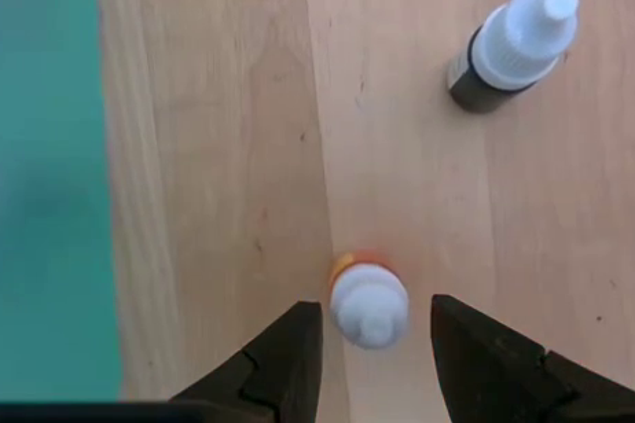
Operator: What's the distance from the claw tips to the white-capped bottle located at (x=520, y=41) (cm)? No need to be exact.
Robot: 7 centimeters, roughly.
